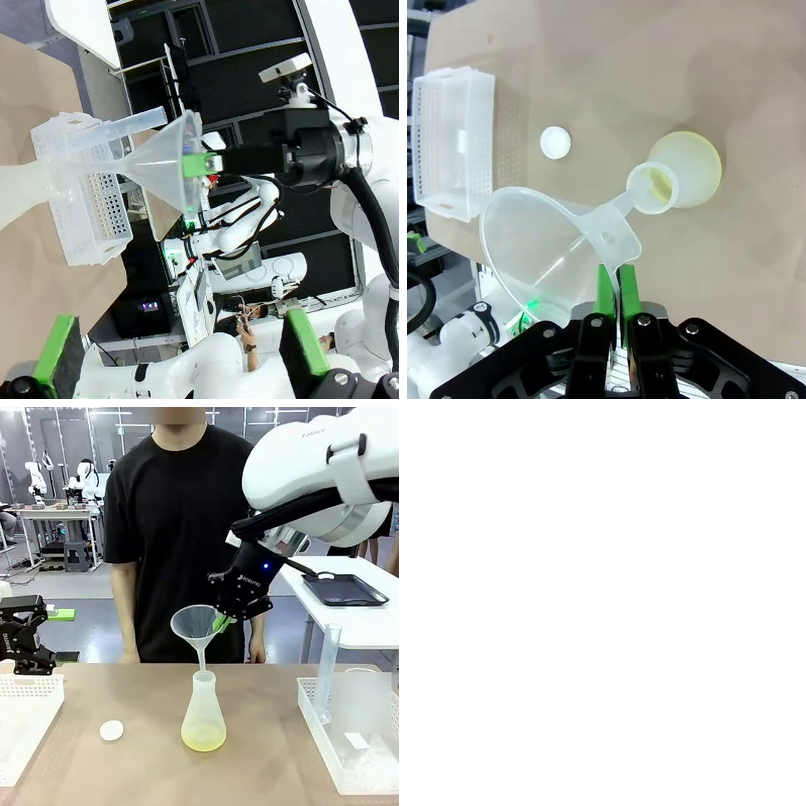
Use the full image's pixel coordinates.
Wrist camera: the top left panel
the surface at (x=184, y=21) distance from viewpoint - 4.7 m.
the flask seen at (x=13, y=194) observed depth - 0.3 m.
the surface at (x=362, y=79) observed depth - 4.2 m.
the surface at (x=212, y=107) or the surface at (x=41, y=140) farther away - The surface at (x=212, y=107).
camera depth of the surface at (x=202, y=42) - 4.8 m.
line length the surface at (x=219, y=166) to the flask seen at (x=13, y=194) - 0.2 m.
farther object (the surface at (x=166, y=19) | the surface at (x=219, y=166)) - The surface at (x=166, y=19).
